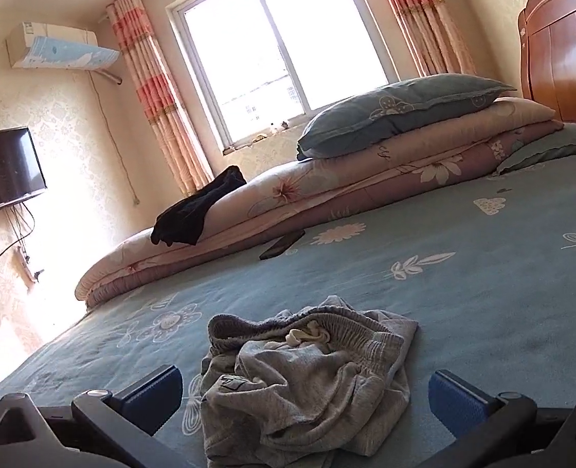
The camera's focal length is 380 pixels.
- Does the camera see pixel <463, 313> at a greater distance than pixel <107, 322>?
- No
- Compute the norm of the vector from pixel <184, 174> to pixel <463, 313>. Tell me briefly.
- Roughly 2.62 m in a straight line.
- At what distance from the camera does pixel <431, 45> appear? Tell me briefly.
- Maybe 2.12 m.
- Tell me the distance from the viewpoint to pixel <381, 1>. Answer in a sentence.
- Its depth is about 2.24 m.
- How far away from the viewer does pixel <74, 272> sit? Tell me briefly.
- Roughly 1.97 m from the viewpoint.
